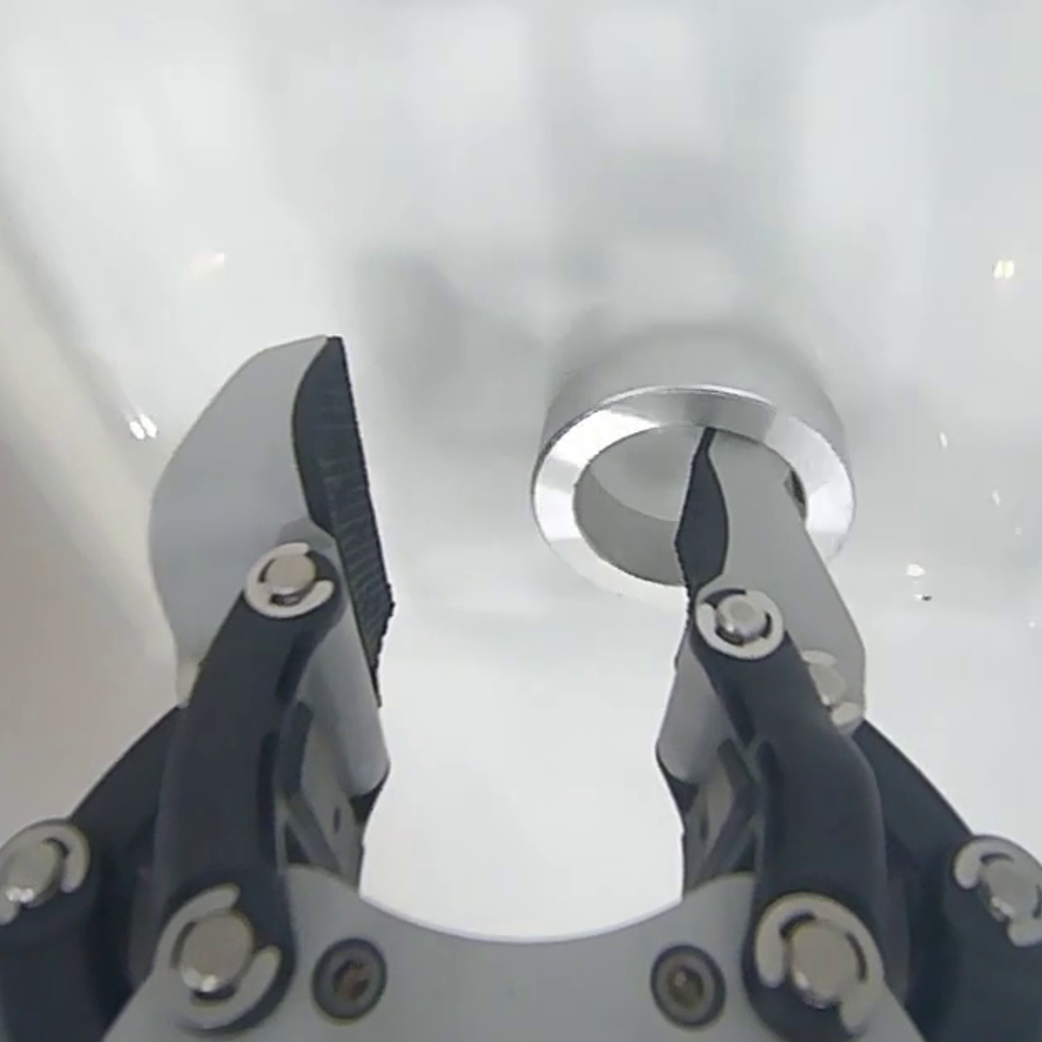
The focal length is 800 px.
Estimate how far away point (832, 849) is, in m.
0.066
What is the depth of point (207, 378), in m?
0.146
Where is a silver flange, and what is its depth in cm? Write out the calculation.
Location: (630, 416)
Edge pixels: (532, 508), (838, 415)
Size in pixels = √((838 − 532)² + (508 − 415)²) = 320 px
Real size ≈ 5.1 cm
Depth = focal length × real size / size in pixels = 800 × 5.1 / 320 = 12.7 cm
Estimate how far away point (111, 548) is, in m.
0.181
